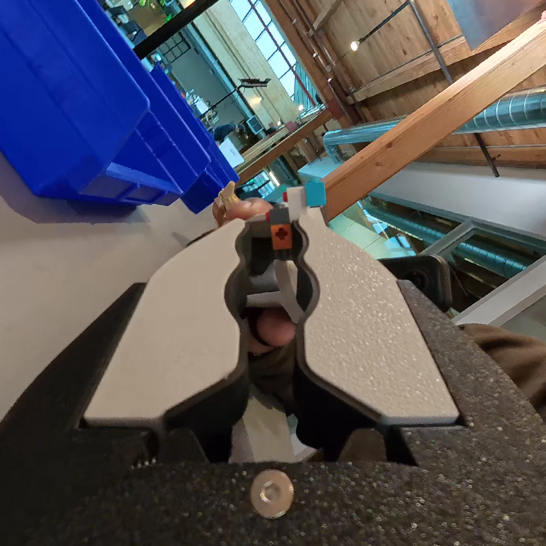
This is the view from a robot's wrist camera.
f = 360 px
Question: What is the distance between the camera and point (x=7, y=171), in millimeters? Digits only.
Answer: 233

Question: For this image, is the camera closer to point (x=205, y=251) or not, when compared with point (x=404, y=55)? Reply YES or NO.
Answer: YES.

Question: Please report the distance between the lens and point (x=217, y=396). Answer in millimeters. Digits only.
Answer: 71

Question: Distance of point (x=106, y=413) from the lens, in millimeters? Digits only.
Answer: 66

